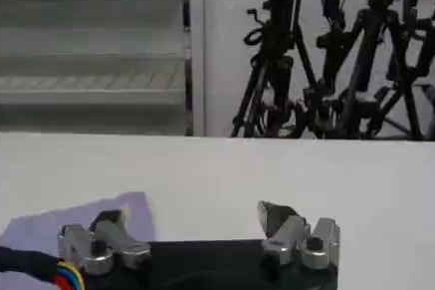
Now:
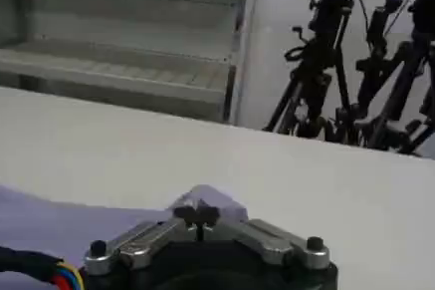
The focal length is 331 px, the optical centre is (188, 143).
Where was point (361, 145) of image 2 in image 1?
[334, 121]
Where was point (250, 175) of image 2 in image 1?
[214, 200]
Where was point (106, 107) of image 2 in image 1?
[50, 137]
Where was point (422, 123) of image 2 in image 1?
[390, 88]
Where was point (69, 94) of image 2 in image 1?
[25, 112]
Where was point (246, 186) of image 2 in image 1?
[211, 215]
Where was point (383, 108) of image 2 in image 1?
[350, 81]
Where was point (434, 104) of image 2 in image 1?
[399, 68]
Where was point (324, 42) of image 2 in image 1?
[280, 23]
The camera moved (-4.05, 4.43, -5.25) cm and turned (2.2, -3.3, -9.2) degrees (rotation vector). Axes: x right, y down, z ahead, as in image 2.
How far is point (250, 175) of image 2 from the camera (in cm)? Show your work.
Same point in image 1: (214, 200)
Lens distortion: small
With the camera's turn undone = (214, 200) rotated by (-2.2, 3.3, 9.2) degrees = (223, 218)
Parallax in y = 218 - 175 = 43 px
Pixels from centre = 218 - 143 = 75 px
Depth = (focal length * move down - pixels from centre * move ahead) / parallax = (331 * 4.43 - 75 * (-5.25)) / 43 = (1466.33 - (-393.75)) / 43 = 1860.08 / 43 = 43.3 cm
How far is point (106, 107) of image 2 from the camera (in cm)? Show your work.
Same point in image 1: (50, 137)
Lens distortion: small
With the camera's turn undone = (50, 137) rotated by (-2.2, 3.3, 9.2) degrees = (74, 130)
Parallax in x = 74 - 106 = -32 px
Pixels from centre = 74 - 188 = -114 px
Depth = (focal length * move right - pixels from centre * move ahead) / parallax = (331 * (-4.05) - (-114) * (-5.25)) / (-32) = (-1340.55 - 598.5) / (-32) = -1939.05 / (-32) = 60.6 cm
